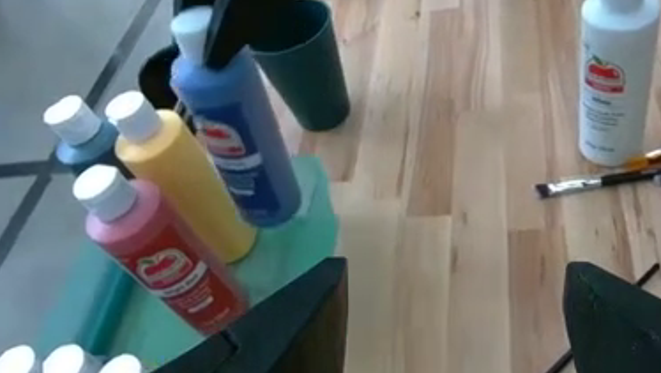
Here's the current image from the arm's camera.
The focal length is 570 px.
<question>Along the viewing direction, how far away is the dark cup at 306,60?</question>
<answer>The estimated depth of the dark cup at 306,60 from the camera is 0.497m.</answer>
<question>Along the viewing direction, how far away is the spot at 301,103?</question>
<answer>The estimated depth of the spot at 301,103 from the camera is 0.539m.</answer>
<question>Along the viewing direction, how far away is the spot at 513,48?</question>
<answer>The estimated depth of the spot at 513,48 from the camera is 0.559m.</answer>
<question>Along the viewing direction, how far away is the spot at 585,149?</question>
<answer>The estimated depth of the spot at 585,149 from the camera is 0.439m.</answer>
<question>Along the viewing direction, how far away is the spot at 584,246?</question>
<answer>The estimated depth of the spot at 584,246 from the camera is 0.398m.</answer>
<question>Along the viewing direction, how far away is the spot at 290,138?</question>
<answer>The estimated depth of the spot at 290,138 from the camera is 0.576m.</answer>
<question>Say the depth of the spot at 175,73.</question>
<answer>From the viewpoint of this photo, the spot at 175,73 is 0.348m away.</answer>
